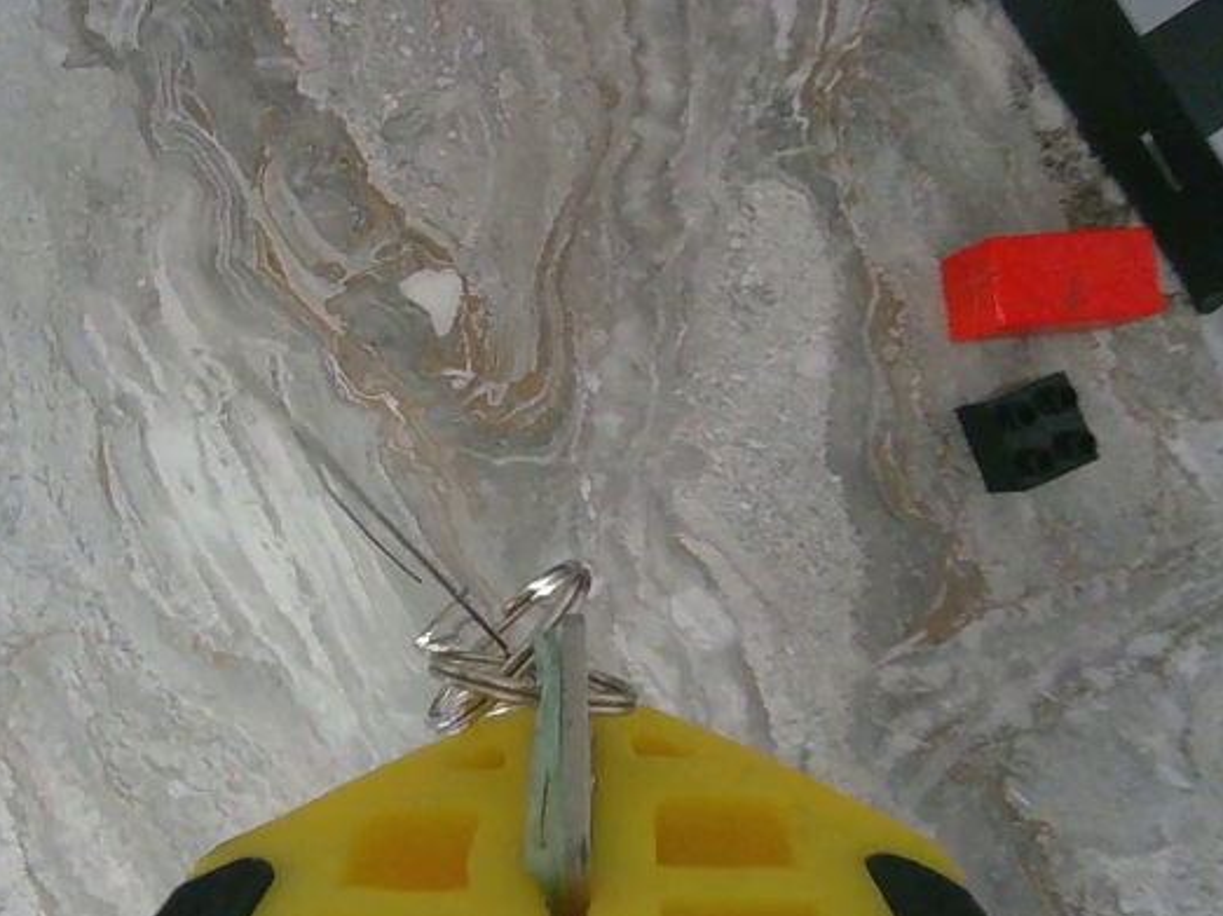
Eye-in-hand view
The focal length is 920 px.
Prompt: Could the gripper sweep through the whole right half of the photo and hit the red block located at (1050, 282)?
Response: yes

Prompt: In a camera coordinate system whose z axis points into the scene, would the small black cube located at (1027, 434) sit at a lower z than the key located at (549, 725)?
Response: no

Prompt: The small black cube located at (1027, 434) is not as close as the key located at (549, 725) to which side edge of the photo, left or right?
Response: left

Prompt: If the image were cropped to keep only x >= width / 2, would the small black cube located at (1027, 434) be cut out?
Response: no

Prompt: A curtain drawn across the picture starting from the left side would cover which first, the key located at (549, 725) or the red block located at (1050, 282)?
Response: the key

